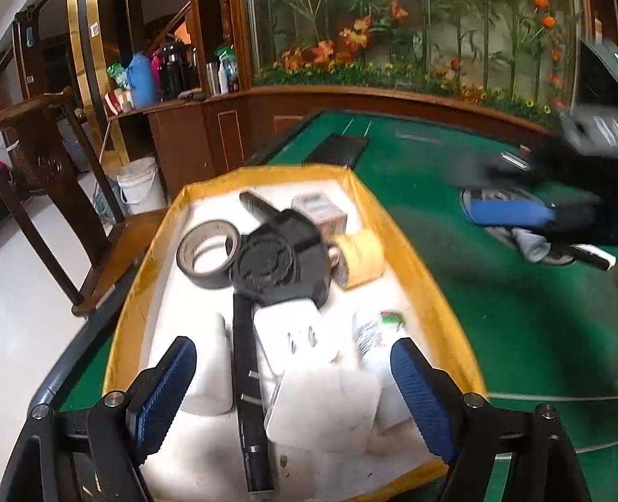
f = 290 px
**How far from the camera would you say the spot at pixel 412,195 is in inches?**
13.8 inches

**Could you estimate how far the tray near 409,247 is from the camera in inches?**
7.7 inches

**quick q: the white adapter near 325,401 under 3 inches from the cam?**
no

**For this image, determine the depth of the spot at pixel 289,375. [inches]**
5.1 inches

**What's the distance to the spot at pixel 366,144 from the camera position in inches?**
18.9 inches

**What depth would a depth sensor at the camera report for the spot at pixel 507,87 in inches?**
39.2 inches

